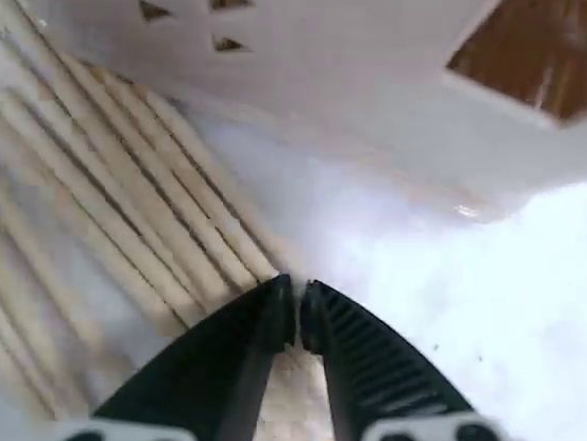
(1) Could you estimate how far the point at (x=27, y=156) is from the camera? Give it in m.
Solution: Approximately 0.128 m.
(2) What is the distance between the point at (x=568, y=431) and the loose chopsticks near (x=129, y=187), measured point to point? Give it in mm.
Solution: roughly 145 mm
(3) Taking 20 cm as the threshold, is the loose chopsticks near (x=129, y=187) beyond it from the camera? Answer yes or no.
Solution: no
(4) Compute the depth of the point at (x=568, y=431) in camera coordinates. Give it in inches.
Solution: Depth: 5.4 in.
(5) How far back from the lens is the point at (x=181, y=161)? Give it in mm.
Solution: It's roughly 132 mm from the lens.
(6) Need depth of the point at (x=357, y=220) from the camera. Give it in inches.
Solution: The point at (x=357, y=220) sits about 5.4 in away.
